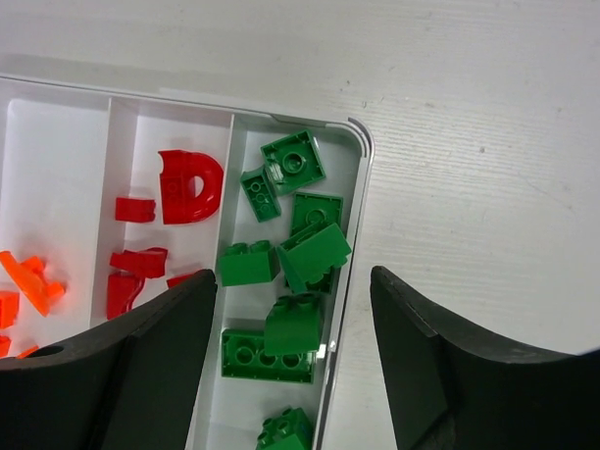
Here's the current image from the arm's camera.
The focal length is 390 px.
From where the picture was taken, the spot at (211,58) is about 27 centimeters away.
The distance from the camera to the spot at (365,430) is 28 centimeters.
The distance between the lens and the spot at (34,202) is 29 centimeters.
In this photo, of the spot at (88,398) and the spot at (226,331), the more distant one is the spot at (226,331).
